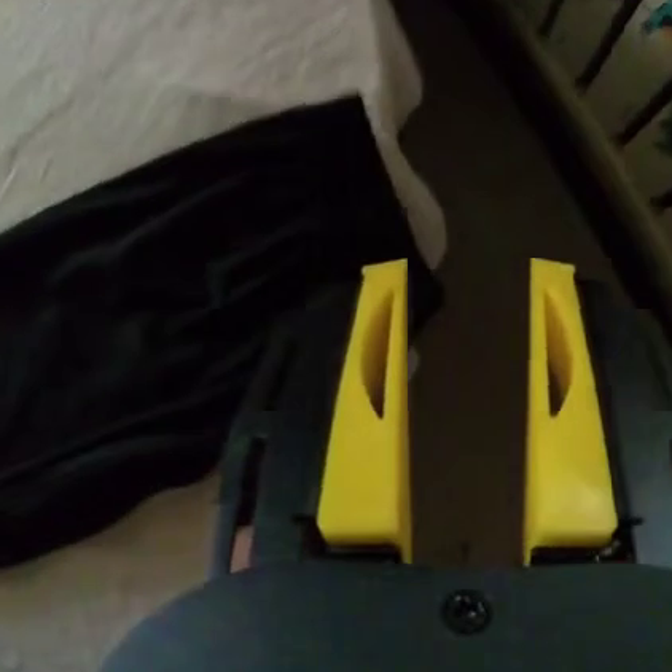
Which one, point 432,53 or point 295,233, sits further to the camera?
point 432,53

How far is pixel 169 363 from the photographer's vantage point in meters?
0.28

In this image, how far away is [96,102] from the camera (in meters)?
0.31

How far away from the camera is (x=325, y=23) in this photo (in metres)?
0.27

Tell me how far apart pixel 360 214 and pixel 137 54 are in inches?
9.13

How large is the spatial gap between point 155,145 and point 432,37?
103.0cm

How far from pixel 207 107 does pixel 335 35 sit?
0.333ft

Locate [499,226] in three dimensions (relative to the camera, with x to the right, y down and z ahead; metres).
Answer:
(0.382, -0.257, 0.981)

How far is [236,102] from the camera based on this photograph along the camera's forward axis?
279mm

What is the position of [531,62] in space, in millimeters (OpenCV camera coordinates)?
(375, -558, 731)

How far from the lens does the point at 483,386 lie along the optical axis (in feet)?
3.22

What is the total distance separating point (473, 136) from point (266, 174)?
89.7 cm

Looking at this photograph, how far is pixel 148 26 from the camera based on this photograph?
29.9 centimetres

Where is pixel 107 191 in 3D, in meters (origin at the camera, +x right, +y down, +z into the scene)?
(-0.170, -0.095, 0.298)

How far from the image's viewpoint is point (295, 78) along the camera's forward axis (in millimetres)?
272

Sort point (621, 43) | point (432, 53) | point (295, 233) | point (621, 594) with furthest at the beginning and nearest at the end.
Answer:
point (432, 53) → point (621, 43) → point (295, 233) → point (621, 594)

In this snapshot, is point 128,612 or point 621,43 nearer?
point 128,612

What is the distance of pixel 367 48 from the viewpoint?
0.862ft

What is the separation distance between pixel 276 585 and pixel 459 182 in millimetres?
1066

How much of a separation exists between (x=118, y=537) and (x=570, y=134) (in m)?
0.95

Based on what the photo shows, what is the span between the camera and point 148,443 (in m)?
0.27

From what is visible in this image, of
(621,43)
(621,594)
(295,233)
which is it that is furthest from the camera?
(621,43)

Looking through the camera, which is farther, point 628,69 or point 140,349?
point 628,69
